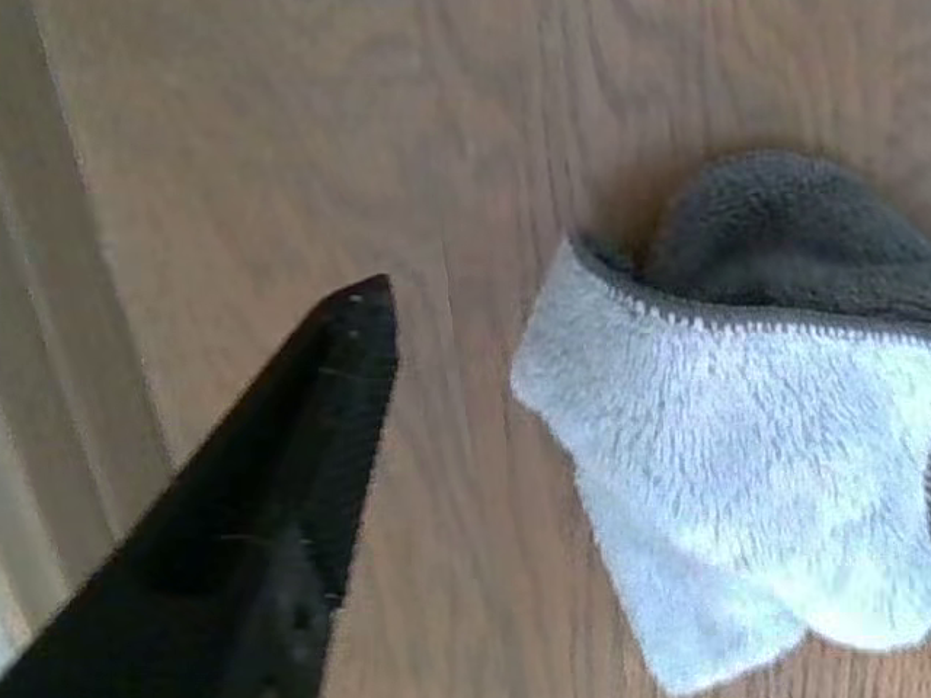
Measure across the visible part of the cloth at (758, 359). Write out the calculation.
Physical size ≈ 12.9 cm
Edge pixels: (679, 196), (898, 648)
Size in pixels = √((898 − 679)² + (648 − 196)²) = 502 px
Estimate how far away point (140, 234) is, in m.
0.286
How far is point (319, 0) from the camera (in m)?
0.245
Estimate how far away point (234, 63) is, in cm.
25.7
